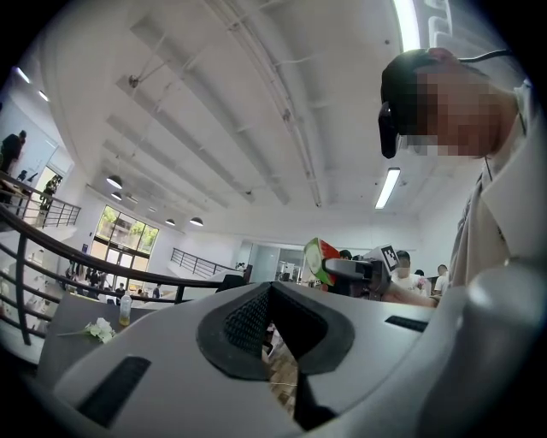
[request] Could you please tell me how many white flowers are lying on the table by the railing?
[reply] One flower
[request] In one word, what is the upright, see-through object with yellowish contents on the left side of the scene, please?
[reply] Bottle
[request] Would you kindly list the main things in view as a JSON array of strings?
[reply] ["person wearing a headset", "gripper", "red and green object", "table", "bottle", "white flower", "railings", "ceiling lights", "windows", "people in the background"]
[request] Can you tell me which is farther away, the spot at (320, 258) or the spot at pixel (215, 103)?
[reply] spot at pixel (215, 103)
